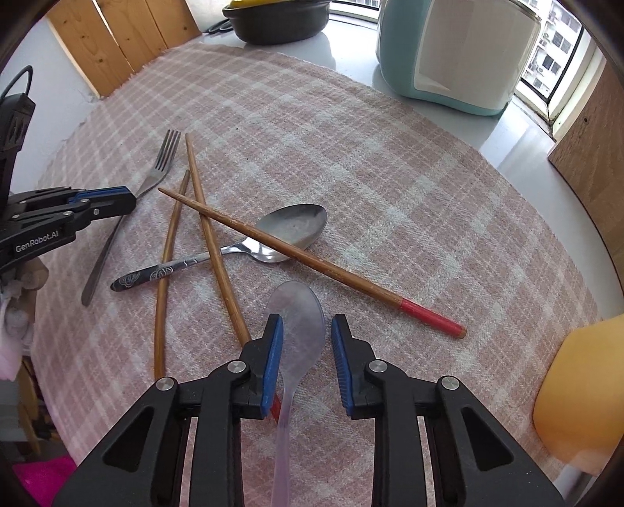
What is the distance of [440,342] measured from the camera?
0.385 feet

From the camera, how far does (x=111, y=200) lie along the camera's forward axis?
0.438 ft

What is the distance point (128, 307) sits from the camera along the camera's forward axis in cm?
14.0

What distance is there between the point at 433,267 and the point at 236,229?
0.395ft

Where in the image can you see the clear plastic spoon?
[300, 327]

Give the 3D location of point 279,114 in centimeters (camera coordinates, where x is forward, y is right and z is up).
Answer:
(17.9, -2.5, 12.5)

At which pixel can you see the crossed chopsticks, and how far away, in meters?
(312, 259), 0.128 meters

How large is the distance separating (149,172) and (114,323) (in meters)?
0.136

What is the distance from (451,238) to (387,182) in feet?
0.187

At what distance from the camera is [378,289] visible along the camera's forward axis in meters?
0.123

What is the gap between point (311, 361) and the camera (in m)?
0.122

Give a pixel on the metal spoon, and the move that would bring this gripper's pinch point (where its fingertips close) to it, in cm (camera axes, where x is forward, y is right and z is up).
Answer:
(288, 230), offset (0.8, -1.2, 5.3)

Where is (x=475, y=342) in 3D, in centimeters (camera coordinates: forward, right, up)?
(11.4, 10.3, -5.1)

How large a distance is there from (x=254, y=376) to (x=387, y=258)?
9.8 centimetres

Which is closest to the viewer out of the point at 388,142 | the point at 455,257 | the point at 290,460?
the point at 290,460

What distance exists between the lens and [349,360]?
0.084 metres

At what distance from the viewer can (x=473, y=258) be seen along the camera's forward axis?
0.425ft

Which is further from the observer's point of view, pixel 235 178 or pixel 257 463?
pixel 235 178

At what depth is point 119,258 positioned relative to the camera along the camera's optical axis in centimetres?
15.3

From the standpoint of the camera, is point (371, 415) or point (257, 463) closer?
point (371, 415)
